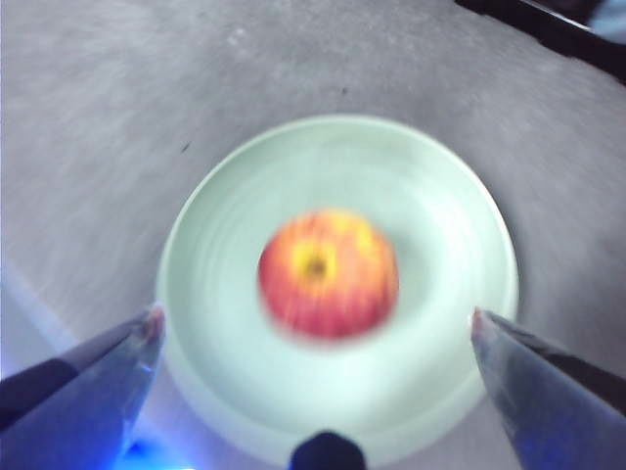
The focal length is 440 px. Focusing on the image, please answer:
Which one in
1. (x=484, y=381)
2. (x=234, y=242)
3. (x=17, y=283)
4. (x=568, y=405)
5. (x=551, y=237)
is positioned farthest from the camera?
(x=17, y=283)

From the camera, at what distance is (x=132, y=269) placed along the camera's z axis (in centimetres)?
29.7

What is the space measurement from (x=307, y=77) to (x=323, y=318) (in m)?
0.194

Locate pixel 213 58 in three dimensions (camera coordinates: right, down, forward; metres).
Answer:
(-0.083, -0.136, 0.343)

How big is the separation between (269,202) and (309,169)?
0.035m

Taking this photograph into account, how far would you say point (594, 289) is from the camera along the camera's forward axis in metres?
0.243

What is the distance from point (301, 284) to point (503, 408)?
12.4 cm

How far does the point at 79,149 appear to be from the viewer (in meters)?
0.338

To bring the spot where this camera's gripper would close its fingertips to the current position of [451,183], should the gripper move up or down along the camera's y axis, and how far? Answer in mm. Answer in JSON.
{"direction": "up", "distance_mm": 55}

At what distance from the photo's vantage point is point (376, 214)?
279mm

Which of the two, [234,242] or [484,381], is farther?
[234,242]

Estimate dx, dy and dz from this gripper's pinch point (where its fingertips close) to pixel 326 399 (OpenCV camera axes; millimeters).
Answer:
(3, 67, 112)

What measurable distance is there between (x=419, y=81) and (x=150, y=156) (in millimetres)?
199

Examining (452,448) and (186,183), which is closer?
(452,448)

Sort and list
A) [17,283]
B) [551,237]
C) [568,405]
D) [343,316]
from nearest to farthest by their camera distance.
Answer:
[568,405], [343,316], [551,237], [17,283]

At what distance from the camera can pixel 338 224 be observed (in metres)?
0.207

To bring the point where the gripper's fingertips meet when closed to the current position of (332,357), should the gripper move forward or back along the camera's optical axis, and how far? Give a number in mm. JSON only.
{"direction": "forward", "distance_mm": 121}

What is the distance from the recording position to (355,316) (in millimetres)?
202

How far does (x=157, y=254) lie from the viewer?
29.7cm

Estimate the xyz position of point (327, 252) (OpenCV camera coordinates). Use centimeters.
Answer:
(0.3, 0.9, 20.3)

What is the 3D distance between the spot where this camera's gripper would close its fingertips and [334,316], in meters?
0.069

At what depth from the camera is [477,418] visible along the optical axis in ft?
0.314

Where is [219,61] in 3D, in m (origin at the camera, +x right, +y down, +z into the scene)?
(-0.078, -0.133, 0.341)

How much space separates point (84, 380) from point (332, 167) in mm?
237

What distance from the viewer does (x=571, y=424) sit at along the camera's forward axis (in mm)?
67

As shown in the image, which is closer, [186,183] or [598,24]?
[598,24]

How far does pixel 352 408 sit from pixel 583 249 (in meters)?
0.157
